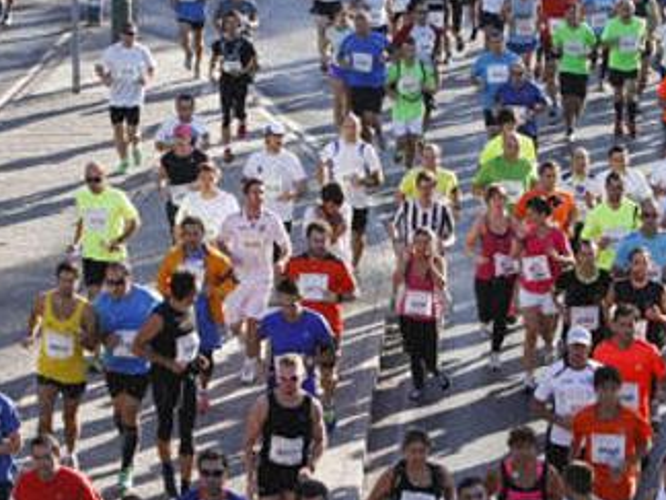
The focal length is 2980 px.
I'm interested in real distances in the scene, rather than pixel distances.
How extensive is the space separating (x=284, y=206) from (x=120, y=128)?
14.8 feet

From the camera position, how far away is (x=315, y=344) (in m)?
17.4

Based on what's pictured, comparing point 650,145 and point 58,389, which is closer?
point 58,389

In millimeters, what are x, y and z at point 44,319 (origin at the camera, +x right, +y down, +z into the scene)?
(-1696, 410, 17524)

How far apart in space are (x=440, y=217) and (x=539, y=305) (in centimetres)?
145

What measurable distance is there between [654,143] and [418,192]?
303 inches

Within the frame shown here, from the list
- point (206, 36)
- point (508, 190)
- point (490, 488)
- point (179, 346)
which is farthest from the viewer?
point (206, 36)

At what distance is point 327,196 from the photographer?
64.7 ft

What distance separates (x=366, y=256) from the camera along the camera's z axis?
79.1 feet

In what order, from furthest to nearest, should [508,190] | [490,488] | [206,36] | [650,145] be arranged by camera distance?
[206,36]
[650,145]
[508,190]
[490,488]

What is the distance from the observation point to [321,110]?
3013cm

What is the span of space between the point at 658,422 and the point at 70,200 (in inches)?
323

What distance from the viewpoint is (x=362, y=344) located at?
2116cm

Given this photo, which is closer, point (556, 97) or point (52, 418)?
point (52, 418)

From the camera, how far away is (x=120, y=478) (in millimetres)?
17574

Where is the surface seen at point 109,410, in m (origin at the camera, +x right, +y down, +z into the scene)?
(-1.44, 1.03, 19.26)

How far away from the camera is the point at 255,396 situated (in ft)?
64.4

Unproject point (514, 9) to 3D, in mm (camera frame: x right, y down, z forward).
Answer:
(1741, -2302, 28430)

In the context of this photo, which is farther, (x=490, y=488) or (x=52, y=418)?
(x=52, y=418)

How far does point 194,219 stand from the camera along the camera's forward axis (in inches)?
744

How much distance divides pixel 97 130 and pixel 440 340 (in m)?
8.31

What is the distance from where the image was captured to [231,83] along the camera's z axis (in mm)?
27094

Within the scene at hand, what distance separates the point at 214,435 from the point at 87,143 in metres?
10.1
